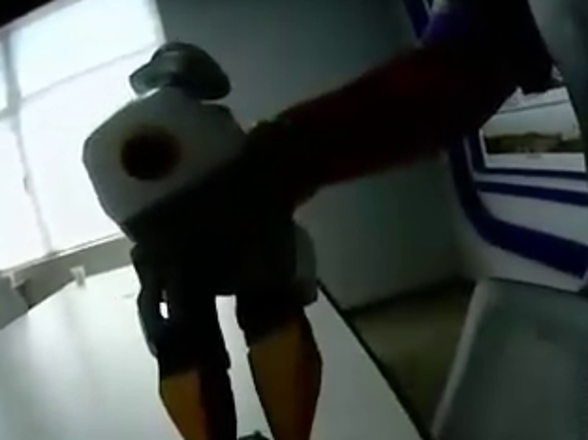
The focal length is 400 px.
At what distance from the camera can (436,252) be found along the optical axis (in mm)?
2575

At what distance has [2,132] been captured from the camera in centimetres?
232.8

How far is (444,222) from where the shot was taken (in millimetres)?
2551

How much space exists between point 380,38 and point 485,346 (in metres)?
2.47

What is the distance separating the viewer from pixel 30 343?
3.117ft

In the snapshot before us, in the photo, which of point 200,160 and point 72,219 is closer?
point 200,160

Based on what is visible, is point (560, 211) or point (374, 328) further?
point (374, 328)

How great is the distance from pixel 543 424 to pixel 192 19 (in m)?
2.65

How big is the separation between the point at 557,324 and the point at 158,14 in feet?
8.89

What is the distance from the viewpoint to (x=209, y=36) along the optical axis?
2311 mm

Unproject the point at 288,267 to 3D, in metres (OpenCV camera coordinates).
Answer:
(-0.002, 0.020, 0.166)

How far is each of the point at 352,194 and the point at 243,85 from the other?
952 mm

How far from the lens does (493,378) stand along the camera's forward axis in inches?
11.00

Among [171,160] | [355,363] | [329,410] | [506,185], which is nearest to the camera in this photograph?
[171,160]

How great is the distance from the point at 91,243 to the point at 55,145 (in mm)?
747

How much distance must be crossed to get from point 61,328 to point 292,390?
117.3 cm

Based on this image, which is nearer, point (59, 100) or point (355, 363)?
point (355, 363)

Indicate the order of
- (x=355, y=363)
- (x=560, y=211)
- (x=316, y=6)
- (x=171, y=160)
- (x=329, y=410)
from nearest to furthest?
(x=171, y=160)
(x=329, y=410)
(x=355, y=363)
(x=560, y=211)
(x=316, y=6)

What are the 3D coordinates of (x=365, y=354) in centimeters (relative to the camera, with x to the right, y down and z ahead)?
(10.4, 18.6, 53.4)

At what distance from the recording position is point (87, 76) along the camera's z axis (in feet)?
7.66

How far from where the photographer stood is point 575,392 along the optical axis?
0.644 feet

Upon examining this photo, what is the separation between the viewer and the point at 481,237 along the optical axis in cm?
224.8

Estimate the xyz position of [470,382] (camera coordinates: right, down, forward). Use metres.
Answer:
(0.159, 0.134, 0.304)
